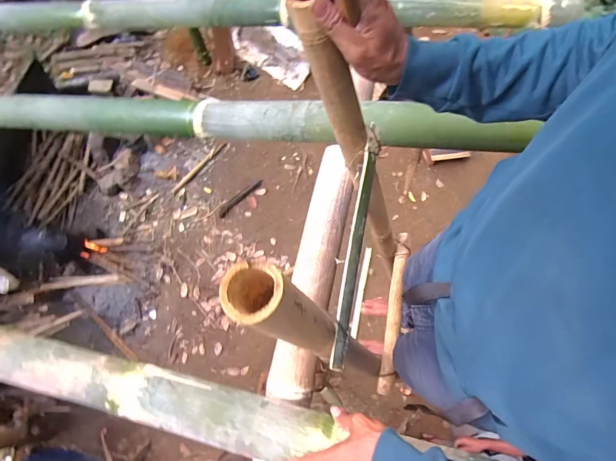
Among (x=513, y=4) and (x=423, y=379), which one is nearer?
(x=423, y=379)

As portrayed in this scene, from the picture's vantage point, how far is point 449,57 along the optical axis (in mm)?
355

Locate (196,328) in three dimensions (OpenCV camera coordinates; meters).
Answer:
(-0.840, 0.739, 2.685)

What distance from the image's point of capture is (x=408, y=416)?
2.412m

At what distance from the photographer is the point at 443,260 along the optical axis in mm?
487

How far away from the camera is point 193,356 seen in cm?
263.2

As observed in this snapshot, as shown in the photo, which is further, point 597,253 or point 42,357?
point 42,357

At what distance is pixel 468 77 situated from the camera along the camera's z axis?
363mm

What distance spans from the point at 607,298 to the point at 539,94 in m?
0.242

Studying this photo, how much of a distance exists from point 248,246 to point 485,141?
248.0cm

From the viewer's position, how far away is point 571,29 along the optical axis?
0.343 metres

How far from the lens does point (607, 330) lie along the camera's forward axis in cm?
20.2

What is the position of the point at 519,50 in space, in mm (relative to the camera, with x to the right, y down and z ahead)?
(207, -176, 348)

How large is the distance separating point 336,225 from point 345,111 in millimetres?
206

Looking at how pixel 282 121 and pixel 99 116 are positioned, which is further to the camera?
pixel 99 116

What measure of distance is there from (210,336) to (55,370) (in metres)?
2.235

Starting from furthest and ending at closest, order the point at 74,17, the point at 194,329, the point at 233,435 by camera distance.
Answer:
the point at 194,329, the point at 74,17, the point at 233,435

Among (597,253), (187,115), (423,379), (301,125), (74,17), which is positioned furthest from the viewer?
(74,17)

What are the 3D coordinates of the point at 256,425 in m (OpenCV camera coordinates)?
(-0.069, 0.261, 0.477)

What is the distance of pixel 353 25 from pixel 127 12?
2.613 ft

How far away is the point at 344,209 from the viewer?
0.613 metres

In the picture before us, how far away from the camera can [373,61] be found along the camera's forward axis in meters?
0.345

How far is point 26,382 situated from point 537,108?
81.3 centimetres
